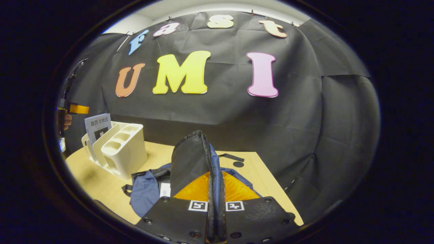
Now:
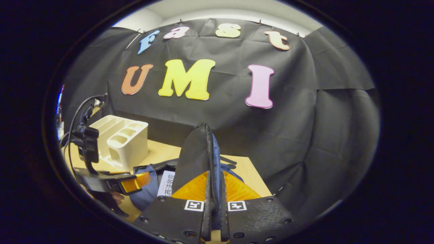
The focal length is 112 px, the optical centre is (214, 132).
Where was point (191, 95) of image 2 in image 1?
[187, 89]
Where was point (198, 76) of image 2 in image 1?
[193, 69]
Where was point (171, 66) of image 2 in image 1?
[164, 62]
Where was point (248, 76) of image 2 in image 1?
[248, 64]
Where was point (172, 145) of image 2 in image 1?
[172, 145]
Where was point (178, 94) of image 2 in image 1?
[173, 90]
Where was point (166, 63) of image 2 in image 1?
[158, 60]
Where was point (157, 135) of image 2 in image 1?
[155, 136]
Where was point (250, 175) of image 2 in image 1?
[259, 171]
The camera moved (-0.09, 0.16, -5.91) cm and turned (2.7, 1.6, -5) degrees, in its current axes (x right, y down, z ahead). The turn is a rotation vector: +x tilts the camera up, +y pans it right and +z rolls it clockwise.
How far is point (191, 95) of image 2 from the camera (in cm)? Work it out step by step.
In image 1: (187, 89)
Lens distortion: too large to triangulate
Estimated depth ≈ 61.7 cm
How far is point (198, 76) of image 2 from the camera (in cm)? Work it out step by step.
In image 1: (193, 69)
Lens distortion: too large to triangulate
Estimated depth ≈ 59.0 cm
